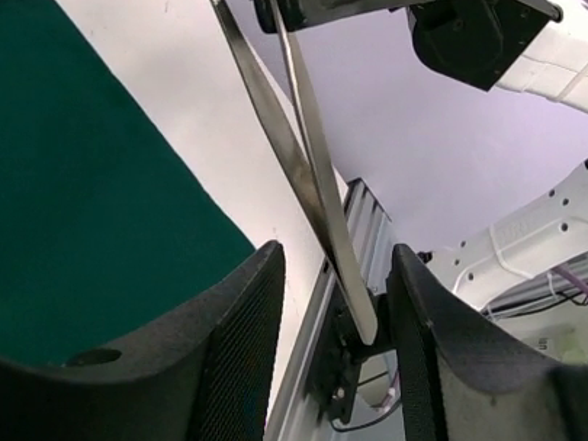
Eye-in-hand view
- Is it the surface at <311, 363> or the surface at <490, 12> that's closer to the camera?
- the surface at <490, 12>
- What's the z-distance of the surface at <34, 258> from the camera?
- about 0.387 meters
- the surface at <166, 241> or the surface at <317, 343> nearer to camera
- the surface at <166, 241>
- Tell me the distance from the viewpoint to the surface at <539, 257>.
- about 0.481 meters
- In the actual world, the surface at <317, 343> is how far from the surface at <105, 48>?
- about 0.349 meters
- How far is the surface at <105, 48> from me, looking through this camera?
- about 0.514 meters
